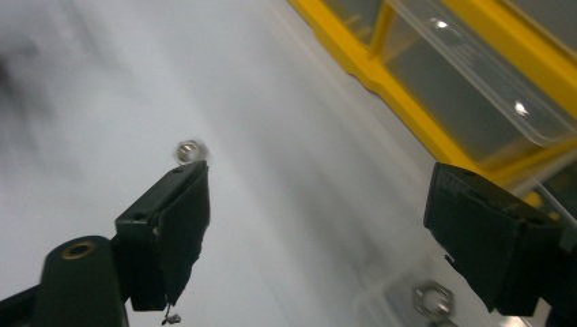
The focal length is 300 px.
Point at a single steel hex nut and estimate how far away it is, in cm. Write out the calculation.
Location: (189, 149)
Edges: (176, 155), (202, 147)
Span in the image = √((202 - 176)² + (155 - 147)²) = 27 px
Actual span ≈ 2.1 cm
Depth = focal length × actual span / span in the image = 300 × 2.1 / 27 = 23.3 cm
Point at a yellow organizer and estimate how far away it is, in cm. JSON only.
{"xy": [408, 102], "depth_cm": 22.1}
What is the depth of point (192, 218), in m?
0.08
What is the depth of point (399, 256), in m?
0.21
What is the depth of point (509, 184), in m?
0.19
